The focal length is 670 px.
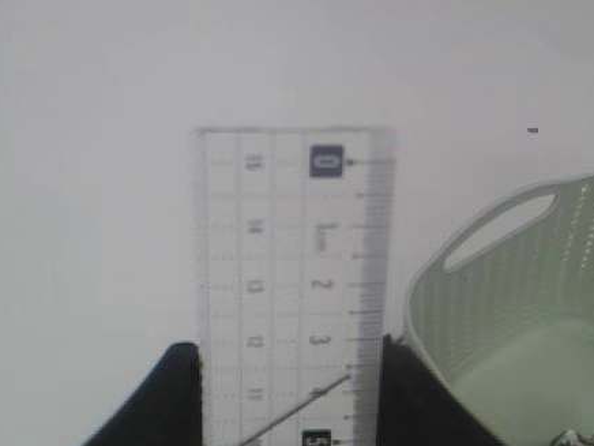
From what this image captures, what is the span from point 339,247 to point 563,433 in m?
0.24

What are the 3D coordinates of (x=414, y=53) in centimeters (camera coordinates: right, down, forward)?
(9.3, -13.4, 53.3)

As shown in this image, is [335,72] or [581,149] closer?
[581,149]

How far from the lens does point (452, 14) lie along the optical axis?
569 mm

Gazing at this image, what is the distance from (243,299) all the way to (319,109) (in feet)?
1.29

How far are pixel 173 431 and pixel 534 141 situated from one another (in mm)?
419

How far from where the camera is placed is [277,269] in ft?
0.36

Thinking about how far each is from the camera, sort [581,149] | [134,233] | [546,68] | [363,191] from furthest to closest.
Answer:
[546,68] > [581,149] > [134,233] > [363,191]

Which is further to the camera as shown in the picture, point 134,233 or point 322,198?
point 134,233

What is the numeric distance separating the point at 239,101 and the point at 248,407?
40.2 centimetres

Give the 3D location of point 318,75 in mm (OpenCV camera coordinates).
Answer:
(16, -114, 517)

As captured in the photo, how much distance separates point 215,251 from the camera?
0.358ft

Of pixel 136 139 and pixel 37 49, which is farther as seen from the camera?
pixel 37 49

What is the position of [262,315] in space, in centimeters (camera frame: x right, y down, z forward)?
(-0.6, 1.5, 11.1)

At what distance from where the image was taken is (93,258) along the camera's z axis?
40.1 centimetres

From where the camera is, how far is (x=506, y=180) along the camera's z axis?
43.8 cm

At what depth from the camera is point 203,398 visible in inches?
4.52

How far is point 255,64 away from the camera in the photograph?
1.731 ft

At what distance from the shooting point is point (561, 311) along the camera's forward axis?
361mm

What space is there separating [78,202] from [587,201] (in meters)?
0.30

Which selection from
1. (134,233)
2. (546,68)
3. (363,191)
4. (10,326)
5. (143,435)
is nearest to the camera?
(143,435)

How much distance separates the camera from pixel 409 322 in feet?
0.85
